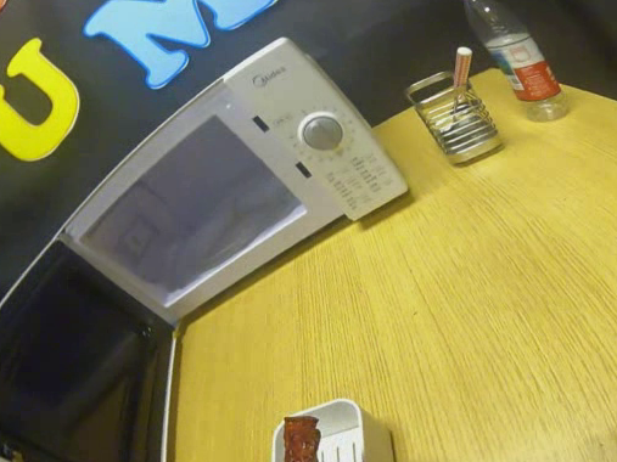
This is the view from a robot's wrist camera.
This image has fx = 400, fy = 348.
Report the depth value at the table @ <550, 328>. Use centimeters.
About 22.3 cm
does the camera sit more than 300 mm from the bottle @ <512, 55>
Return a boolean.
True
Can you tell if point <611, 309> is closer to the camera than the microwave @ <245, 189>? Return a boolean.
True
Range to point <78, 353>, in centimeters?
About 34.7 cm
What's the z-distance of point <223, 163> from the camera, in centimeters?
About 45.6 cm
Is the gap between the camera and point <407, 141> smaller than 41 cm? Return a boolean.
False
